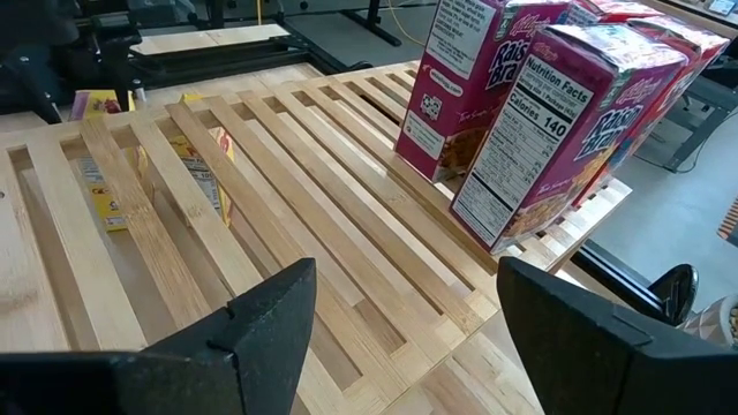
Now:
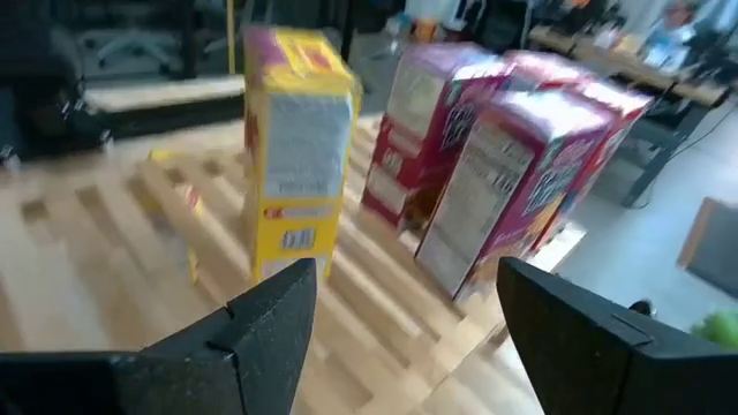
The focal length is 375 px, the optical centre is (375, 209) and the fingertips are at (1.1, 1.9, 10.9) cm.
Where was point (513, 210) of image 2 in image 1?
[565, 154]
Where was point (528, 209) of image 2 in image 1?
[581, 154]
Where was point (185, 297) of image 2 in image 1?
[219, 239]
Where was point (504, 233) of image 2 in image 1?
[550, 182]
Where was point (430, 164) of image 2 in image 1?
[473, 107]
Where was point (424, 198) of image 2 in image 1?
[464, 145]
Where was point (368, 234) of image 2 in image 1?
[401, 183]
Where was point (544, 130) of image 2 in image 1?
[611, 62]
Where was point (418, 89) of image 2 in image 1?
[465, 19]
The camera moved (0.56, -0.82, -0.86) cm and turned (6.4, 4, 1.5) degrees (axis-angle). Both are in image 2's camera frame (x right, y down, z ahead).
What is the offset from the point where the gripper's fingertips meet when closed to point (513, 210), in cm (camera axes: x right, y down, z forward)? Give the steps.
Match in image 1: (565, 154)
Lens distortion: small
Without the rotation = (565, 154) rotated by (-6.4, -4, -1.5) degrees = (530, 193)
Parallax in x = 530 - 513 = 17 px
Pixels from centre = 530 - 375 = 155 px
Depth = (focal length * move right - pixels from centre * move ahead) / parallax = (375 * 0.56 - 155 * (-0.86)) / 17 = (210 - (-133.3)) / 17 = 343.3 / 17 = 20.2 cm
Right of the camera = (x - centre x) * depth / focal length = (513 - 375) * 20.2 / 375 = 7.4 cm
Down from the camera = (y - centre y) * depth / focal length = (210 - 209) * 20.2 / 375 = 0.1 cm
From the fingertips = (right, down, depth) - fingertips = (7.4, 0.1, 20.2) - (1.1, 1.9, 10.9) = (6.3, -1.8, 9.3) cm
Is that point where the fingertips would close? no
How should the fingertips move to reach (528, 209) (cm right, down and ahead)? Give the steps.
Match in image 1: (581, 154)
Lens distortion: small
Without the rotation = (581, 154) rotated by (-6.4, -4, -1.5) degrees = (545, 193)
Parallax in x = 545 - 528 = 17 px
Pixels from centre = 545 - 375 = 170 px
Depth = (focal length * move right - pixels from centre * move ahead) / parallax = (375 * 0.56 - 170 * (-0.86)) / 17 = (210 - (-146.2)) / 17 = 356.2 / 17 = 21.0 cm
Right of the camera = (x - centre x) * depth / focal length = (528 - 375) * 21.0 / 375 = 8.6 cm
Down from the camera = (y - centre y) * depth / focal length = (209 - 209) * 21.0 / 375 = 0.0 cm
From the fingertips = (right, down, depth) - fingertips = (8.6, 0.0, 21.0) - (1.1, 1.9, 10.9) = (7.5, -1.9, 10.1) cm
Is that point where the fingertips would close? no
